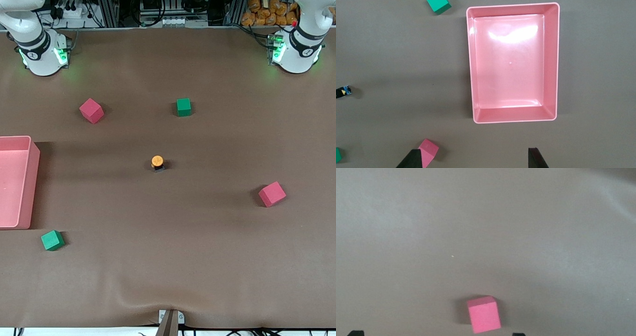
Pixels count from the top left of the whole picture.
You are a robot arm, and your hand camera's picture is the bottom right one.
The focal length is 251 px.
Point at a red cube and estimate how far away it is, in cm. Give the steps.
Position in the image: (484, 314)
Opposite edges: (469, 316), (499, 310)
Apparent span = sqrt((499 - 469)^2 + (316 - 310)^2) = 31 px
Physical span: about 6.3 cm
Distance = focal length * physical span / apparent span = 251 * 6.3 / 31 = 51.0 cm
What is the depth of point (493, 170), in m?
0.584
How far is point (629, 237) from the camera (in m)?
0.590
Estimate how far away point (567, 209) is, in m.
0.587
